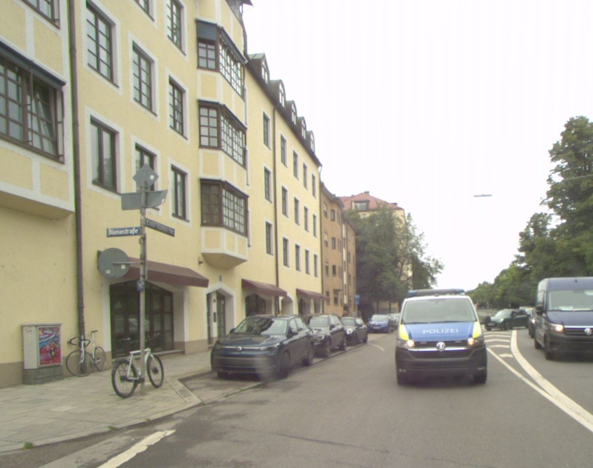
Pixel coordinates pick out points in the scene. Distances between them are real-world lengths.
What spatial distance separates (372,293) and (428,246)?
1457 cm

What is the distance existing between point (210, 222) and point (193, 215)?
3.30 ft

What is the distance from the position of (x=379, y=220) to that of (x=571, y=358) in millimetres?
54679

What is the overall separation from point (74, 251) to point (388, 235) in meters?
56.4

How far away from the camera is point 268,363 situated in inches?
417

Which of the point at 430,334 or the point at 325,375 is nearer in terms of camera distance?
the point at 430,334

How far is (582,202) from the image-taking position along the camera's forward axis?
135ft

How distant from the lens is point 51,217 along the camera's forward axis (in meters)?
11.6

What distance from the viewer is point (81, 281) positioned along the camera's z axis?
12.4m

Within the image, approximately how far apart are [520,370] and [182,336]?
1188 cm

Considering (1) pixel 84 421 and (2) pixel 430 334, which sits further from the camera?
(2) pixel 430 334

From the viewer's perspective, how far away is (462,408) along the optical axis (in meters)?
6.71

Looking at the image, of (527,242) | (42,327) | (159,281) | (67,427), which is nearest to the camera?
(67,427)

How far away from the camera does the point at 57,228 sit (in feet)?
39.4

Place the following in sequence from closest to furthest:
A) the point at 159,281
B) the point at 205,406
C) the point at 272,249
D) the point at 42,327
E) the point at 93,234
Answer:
1. the point at 205,406
2. the point at 42,327
3. the point at 93,234
4. the point at 159,281
5. the point at 272,249

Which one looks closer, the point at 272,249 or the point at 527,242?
the point at 272,249

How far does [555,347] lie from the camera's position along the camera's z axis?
10832mm

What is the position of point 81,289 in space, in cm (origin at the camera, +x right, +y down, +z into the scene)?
(-537, 153, 1232)

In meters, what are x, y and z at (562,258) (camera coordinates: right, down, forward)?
(28.76, 2.24, 43.81)

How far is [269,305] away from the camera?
1047 inches

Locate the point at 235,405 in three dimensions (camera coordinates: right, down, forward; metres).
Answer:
(-1.16, 3.36, 8.52)

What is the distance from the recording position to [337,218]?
45.4 meters

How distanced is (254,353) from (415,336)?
4070 millimetres
